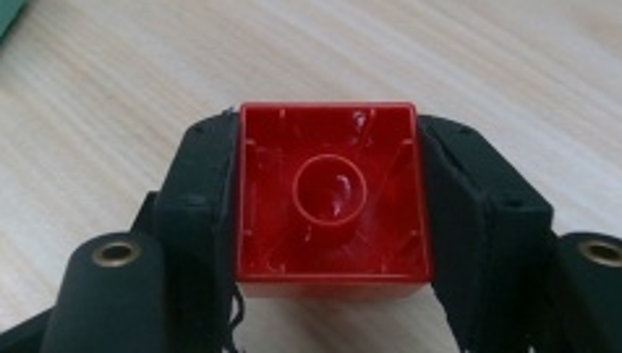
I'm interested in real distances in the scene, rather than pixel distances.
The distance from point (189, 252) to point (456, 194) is 0.04 meters.
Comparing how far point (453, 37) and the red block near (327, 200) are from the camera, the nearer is the red block near (327, 200).
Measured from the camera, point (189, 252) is 0.07 meters away.
